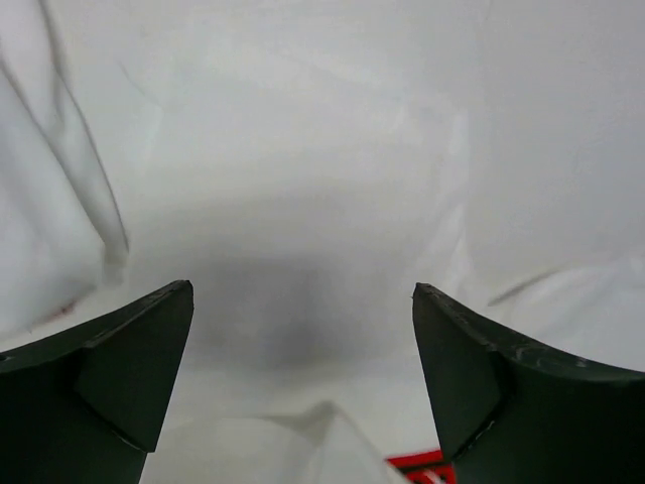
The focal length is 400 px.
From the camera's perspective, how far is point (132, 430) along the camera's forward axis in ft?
0.337

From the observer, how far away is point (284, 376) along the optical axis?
0.865ft

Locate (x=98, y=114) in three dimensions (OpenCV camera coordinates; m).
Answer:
(-0.126, -0.076, 0.228)

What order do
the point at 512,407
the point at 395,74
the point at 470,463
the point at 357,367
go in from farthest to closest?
the point at 357,367, the point at 395,74, the point at 470,463, the point at 512,407

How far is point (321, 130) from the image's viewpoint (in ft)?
0.801

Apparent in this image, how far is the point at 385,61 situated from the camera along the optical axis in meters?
0.242

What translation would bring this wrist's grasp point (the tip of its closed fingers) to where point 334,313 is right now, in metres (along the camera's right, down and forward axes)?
(0.018, 0.028, 0.112)

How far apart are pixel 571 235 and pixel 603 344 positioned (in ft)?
0.290

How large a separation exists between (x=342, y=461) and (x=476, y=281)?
157 millimetres

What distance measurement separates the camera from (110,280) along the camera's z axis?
0.238 m

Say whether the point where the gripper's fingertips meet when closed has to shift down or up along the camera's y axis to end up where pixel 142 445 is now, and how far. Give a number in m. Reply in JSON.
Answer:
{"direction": "down", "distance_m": 0.038}

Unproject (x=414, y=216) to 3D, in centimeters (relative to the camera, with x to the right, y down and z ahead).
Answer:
(6.5, -1.9, 25.9)

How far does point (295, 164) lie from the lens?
24.5 cm

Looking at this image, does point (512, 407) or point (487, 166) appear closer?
point (512, 407)

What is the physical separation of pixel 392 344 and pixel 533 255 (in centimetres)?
11.6

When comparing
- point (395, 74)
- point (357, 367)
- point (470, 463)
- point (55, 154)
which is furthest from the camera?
point (357, 367)

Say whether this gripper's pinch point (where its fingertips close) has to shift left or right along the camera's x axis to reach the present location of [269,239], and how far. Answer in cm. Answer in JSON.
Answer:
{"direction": "left", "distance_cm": 2.3}

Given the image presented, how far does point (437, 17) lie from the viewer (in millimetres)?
242

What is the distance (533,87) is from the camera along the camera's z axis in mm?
256

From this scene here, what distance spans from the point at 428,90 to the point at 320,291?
0.145 metres

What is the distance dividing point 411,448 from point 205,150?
0.248 metres

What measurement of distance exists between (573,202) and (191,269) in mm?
261

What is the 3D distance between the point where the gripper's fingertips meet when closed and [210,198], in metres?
0.119

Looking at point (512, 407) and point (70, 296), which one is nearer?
point (512, 407)

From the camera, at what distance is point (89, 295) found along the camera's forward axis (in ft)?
0.788

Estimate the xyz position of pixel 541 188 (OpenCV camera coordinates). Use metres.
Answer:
(0.154, -0.039, 0.267)

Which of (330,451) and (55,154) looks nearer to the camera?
(55,154)
